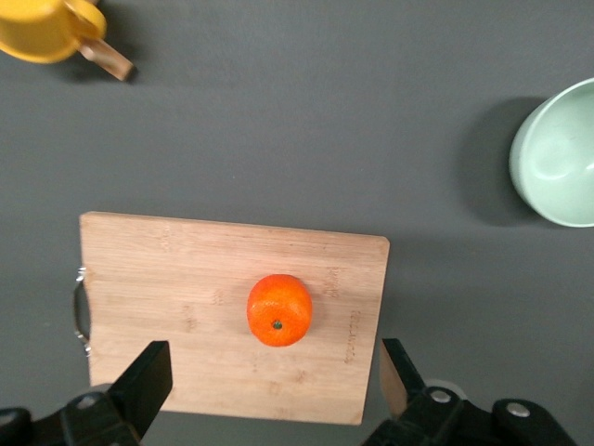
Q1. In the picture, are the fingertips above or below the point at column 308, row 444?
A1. Above

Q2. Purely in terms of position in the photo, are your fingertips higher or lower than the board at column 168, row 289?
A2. Lower

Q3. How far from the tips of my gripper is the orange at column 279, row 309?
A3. Around 18.6 cm

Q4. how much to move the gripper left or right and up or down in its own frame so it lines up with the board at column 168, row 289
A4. 13.7 cm to the left / 2.8 cm down

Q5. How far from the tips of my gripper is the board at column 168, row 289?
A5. Around 27.3 cm

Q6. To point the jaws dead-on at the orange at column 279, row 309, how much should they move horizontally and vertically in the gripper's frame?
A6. 0.9 cm to the left / 3.4 cm down

